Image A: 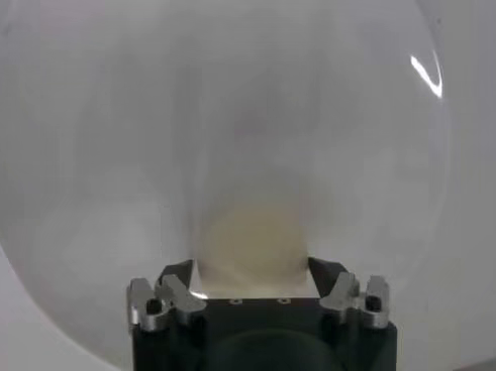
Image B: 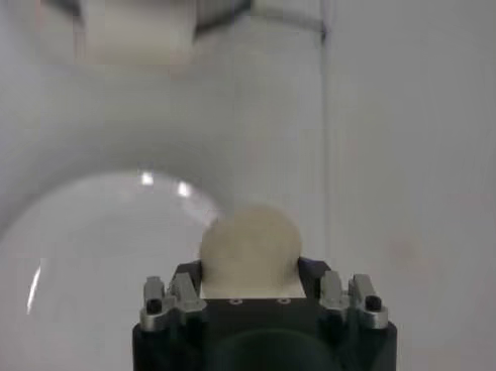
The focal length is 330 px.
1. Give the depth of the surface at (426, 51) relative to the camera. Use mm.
428
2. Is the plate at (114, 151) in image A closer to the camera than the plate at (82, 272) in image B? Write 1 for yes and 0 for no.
1
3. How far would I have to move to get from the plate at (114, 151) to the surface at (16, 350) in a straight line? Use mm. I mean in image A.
144
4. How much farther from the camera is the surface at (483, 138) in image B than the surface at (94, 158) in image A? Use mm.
158
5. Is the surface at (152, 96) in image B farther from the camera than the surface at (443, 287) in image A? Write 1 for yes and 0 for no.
1
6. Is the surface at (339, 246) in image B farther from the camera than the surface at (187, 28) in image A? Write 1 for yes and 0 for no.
1
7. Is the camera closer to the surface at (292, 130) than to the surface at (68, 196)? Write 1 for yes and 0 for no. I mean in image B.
0
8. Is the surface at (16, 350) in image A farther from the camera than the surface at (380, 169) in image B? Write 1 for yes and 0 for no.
0
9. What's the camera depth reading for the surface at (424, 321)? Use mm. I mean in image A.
312
